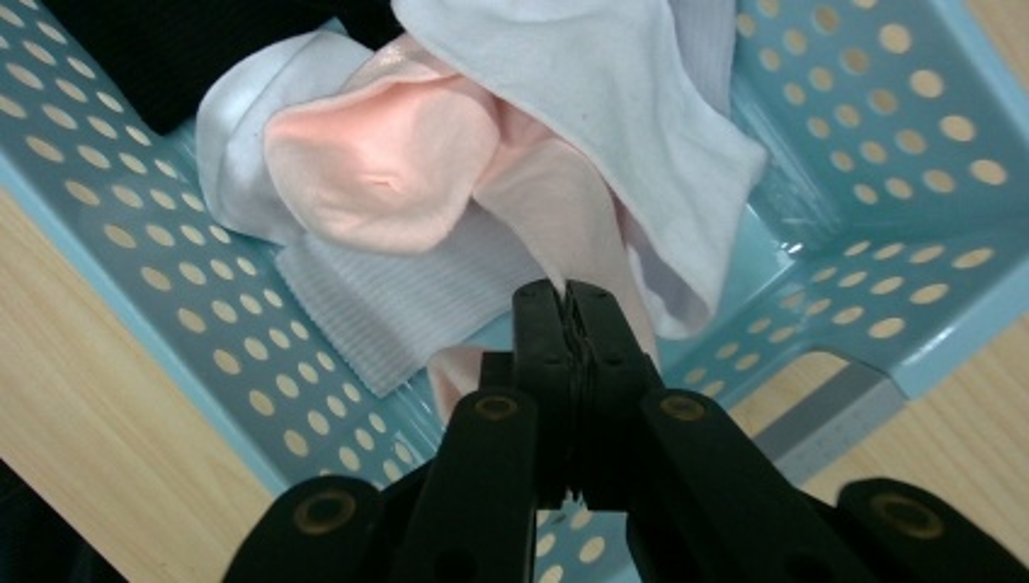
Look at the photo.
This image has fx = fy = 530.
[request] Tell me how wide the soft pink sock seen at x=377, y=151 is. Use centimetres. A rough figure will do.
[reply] The physical width of the soft pink sock seen at x=377, y=151 comes out to 6 cm.
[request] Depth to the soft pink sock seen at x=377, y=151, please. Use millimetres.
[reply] The soft pink sock seen at x=377, y=151 has a depth from the camera of 173 mm.
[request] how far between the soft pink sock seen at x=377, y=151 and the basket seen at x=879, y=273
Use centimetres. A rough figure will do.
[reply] The estimated distance from the basket seen at x=879, y=273 to the soft pink sock seen at x=377, y=151 is 17 cm.
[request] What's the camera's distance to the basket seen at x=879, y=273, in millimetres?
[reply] The basket seen at x=879, y=273 sits 170 mm from the camera.
